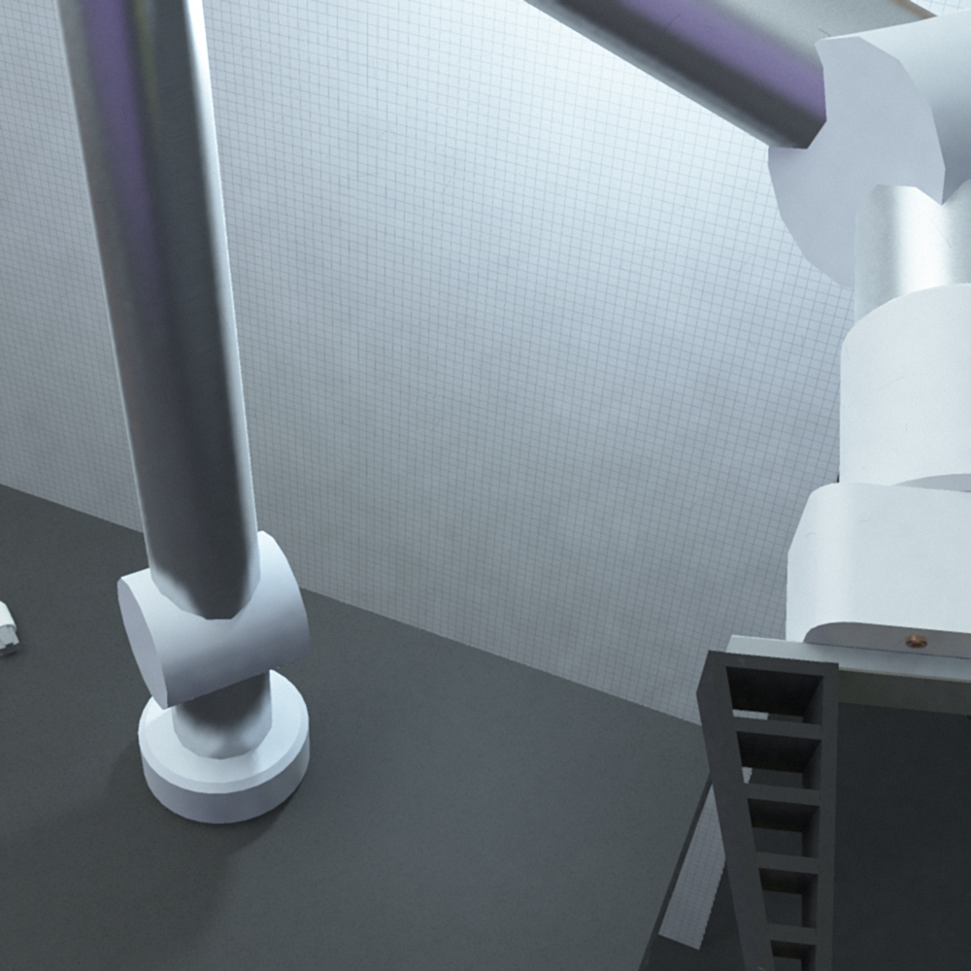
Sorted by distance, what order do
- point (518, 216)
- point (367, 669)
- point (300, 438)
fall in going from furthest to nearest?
point (300, 438) > point (518, 216) > point (367, 669)

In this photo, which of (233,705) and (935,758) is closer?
(233,705)

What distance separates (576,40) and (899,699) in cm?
73.5

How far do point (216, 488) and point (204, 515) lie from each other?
1.5 centimetres

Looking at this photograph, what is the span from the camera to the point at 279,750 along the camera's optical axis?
0.78 metres

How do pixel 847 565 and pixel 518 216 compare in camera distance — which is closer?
pixel 847 565

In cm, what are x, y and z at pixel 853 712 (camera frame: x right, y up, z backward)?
(47.7, -29.4, -185.5)

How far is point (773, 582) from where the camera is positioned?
121.5 cm

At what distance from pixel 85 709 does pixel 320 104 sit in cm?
50.8

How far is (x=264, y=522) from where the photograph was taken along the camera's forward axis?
1.43 meters

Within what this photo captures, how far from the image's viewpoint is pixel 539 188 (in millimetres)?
1068

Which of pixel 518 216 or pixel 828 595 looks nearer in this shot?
pixel 828 595

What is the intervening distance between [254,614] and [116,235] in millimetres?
216

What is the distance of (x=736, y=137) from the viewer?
98.2cm

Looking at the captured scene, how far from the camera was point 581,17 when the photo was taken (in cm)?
42.7

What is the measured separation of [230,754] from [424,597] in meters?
0.63

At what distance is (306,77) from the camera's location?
1.09m

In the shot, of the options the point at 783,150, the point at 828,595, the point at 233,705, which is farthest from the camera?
the point at 233,705

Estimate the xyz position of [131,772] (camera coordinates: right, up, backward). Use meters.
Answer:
(-0.200, -0.162, -0.807)

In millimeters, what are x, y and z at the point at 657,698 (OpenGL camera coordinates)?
(164, -203, -1360)

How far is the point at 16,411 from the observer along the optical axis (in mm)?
1470

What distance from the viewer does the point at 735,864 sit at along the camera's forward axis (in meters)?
0.32
